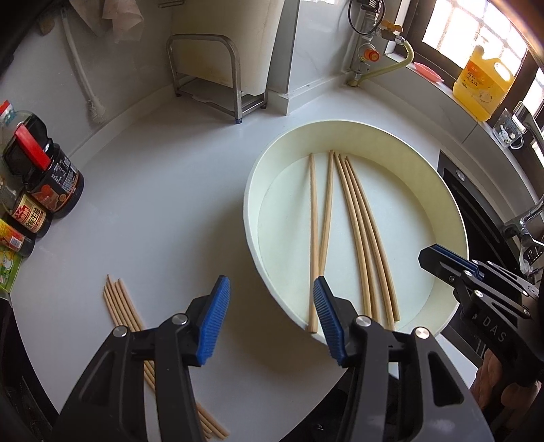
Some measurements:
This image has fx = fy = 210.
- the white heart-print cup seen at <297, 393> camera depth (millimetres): Not found
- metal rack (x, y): <236, 78>
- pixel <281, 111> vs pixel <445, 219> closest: pixel <445, 219>
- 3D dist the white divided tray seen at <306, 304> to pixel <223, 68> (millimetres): Can't see any white divided tray
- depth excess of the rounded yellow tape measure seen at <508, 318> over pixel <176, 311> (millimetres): No rounded yellow tape measure visible
